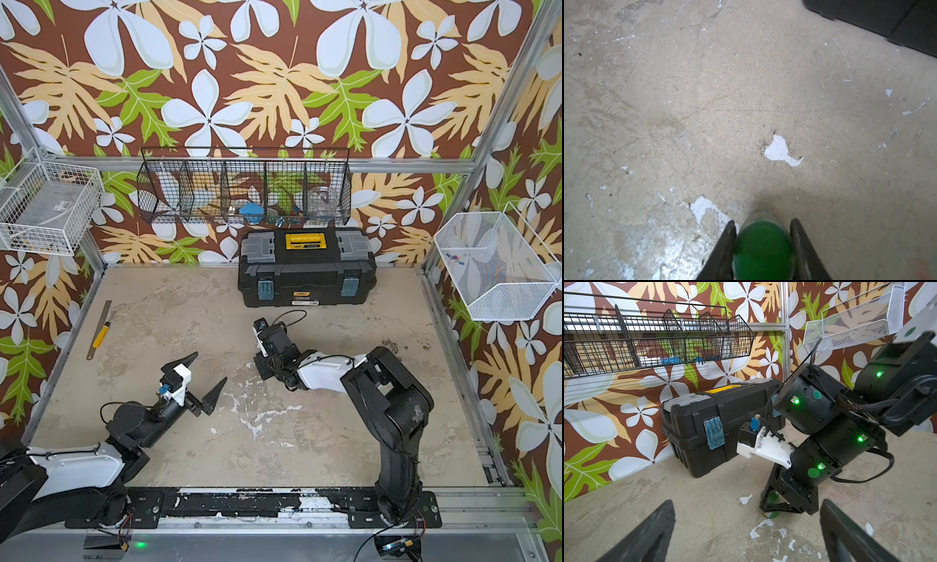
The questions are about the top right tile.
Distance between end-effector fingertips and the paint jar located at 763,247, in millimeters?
The distance from the fingertips to the paint jar located at 763,247 is 18 mm.
